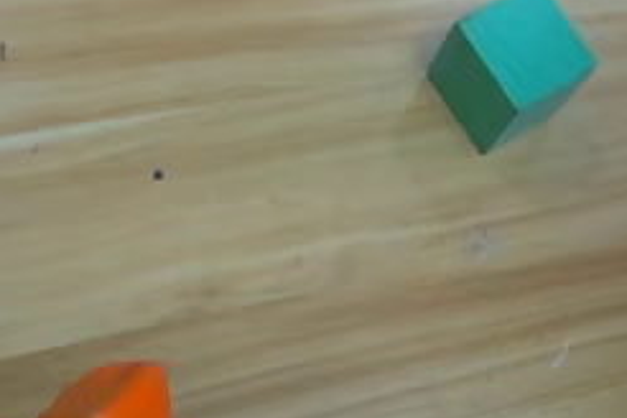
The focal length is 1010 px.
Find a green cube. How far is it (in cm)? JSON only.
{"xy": [511, 64], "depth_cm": 35.9}
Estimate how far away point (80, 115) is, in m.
0.357
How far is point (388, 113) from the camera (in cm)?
38.7
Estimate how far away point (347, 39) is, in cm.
39.0
